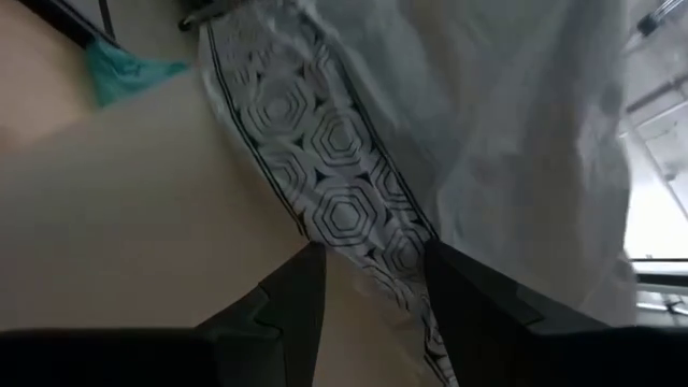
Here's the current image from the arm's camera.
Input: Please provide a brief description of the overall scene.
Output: A pale grey, wrinkled piece of material with a dark-patterned band along its edge lies over a plain beige surface. Two black gripper fingers extend into view from the bottom, on either side of the band. A small teal item is visible at the upper left, and a bright, blurred background with bar-like structures appears at the right.
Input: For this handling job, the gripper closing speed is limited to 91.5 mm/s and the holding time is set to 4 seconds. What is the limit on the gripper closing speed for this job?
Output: 91.5 mm/s
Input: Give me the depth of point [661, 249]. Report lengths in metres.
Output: about 2.76 meters
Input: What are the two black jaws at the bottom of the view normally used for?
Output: Grasping and holding objects
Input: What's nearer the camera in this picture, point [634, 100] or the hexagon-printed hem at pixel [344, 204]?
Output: the hexagon-printed hem at pixel [344, 204]
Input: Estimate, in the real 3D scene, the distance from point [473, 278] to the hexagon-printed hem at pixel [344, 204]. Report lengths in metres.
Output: about 0.05 meters
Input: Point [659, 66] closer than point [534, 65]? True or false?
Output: false
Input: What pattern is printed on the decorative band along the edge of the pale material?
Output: Nested dark hexagon outlines
